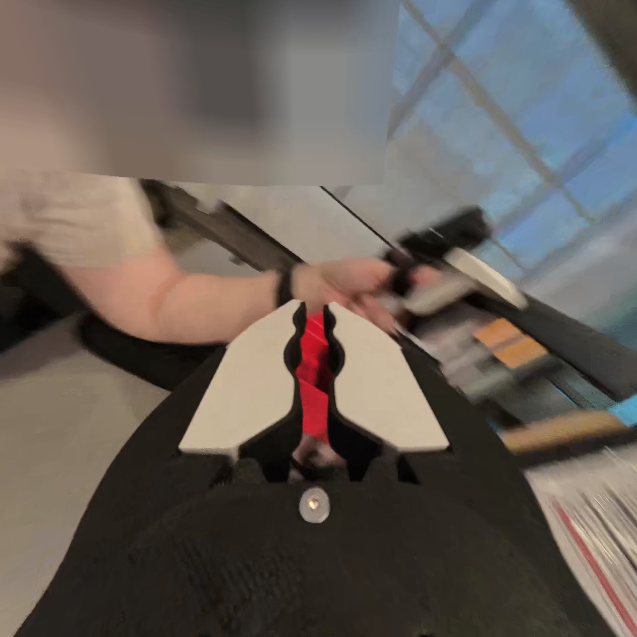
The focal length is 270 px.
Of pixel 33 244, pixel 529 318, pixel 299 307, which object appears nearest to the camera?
pixel 299 307

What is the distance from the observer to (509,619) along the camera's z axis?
1.50 inches

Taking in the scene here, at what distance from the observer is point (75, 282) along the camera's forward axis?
0.978 ft

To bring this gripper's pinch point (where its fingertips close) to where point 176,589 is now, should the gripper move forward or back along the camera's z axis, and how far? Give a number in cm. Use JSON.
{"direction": "back", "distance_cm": 10.5}

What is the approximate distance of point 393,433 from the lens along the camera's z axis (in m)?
0.067

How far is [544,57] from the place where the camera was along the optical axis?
2.087 m

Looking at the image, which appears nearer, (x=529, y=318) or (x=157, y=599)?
(x=157, y=599)

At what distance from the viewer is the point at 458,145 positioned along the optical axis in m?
2.422

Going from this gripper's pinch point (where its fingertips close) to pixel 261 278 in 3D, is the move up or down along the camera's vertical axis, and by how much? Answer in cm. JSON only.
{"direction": "up", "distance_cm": 4.0}

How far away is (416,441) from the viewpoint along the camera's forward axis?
65 millimetres

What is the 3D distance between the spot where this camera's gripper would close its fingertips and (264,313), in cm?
17.2

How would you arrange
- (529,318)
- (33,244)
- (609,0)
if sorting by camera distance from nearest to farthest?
1. (529,318)
2. (33,244)
3. (609,0)

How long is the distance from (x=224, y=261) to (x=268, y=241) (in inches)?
91.77

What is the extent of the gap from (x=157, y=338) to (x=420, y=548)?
373 millimetres

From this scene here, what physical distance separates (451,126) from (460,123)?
0.070 m

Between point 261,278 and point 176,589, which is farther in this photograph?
point 261,278

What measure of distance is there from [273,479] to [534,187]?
3381mm

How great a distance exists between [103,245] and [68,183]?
60mm

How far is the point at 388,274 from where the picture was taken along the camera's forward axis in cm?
23.8

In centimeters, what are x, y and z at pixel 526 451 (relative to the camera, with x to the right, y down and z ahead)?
(30.4, 19.5, 39.2)

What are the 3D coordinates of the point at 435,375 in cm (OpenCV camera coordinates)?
(3.7, 1.8, 8.4)

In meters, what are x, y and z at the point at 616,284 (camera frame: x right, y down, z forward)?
(2.927, -0.334, 2.627)

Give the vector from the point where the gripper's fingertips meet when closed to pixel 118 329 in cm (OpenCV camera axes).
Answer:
(-25.1, 2.1, 19.2)

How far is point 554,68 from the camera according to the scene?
2.112 m

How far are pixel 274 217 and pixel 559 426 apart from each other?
2.770 m

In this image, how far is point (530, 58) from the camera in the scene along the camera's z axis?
2097mm
